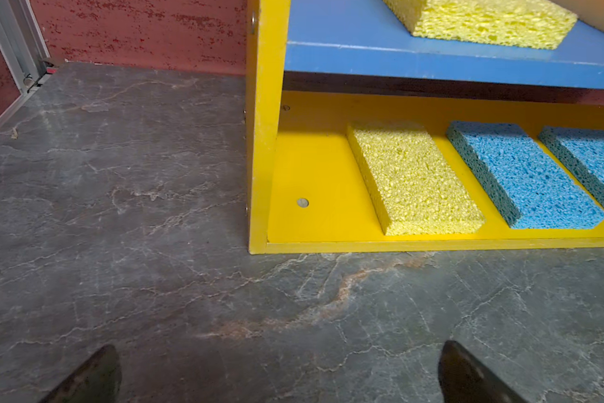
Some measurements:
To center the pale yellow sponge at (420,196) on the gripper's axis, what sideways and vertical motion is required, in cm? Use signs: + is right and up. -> +10.9, -3.7
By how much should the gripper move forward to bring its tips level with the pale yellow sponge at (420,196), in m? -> 0.154
